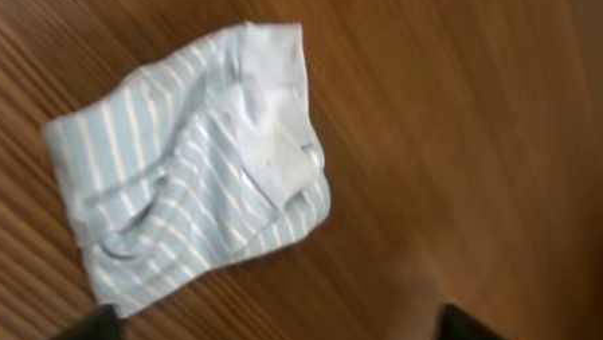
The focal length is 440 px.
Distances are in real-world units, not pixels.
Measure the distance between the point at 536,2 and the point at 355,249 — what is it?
1.164 feet

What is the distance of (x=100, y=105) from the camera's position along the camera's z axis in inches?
6.79

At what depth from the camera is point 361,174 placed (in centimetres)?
33.3

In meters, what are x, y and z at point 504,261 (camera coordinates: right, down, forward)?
(0.223, 0.101, 0.487)

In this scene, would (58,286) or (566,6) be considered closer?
(58,286)

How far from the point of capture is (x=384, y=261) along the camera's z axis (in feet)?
1.177

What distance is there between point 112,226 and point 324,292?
0.178m

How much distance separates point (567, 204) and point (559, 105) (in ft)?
0.444

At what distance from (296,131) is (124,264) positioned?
113 millimetres

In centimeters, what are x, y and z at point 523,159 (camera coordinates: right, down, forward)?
(24.6, -1.2, 49.3)

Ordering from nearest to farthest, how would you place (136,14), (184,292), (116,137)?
(116,137)
(136,14)
(184,292)

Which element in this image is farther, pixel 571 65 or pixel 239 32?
pixel 571 65

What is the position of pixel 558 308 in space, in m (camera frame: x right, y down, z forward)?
(0.343, 0.185, 0.593)

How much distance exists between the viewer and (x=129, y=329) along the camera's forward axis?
0.230m

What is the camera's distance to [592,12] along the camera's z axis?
523 mm

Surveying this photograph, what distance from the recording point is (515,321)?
517 millimetres

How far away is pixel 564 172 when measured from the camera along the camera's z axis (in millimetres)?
566

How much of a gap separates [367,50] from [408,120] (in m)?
0.072

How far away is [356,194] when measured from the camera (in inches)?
13.04

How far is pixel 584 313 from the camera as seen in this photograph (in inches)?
25.97

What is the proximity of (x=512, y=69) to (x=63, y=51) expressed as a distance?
16.71 inches

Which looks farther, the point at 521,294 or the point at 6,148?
the point at 521,294

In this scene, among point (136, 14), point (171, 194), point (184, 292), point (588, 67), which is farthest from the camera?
point (588, 67)
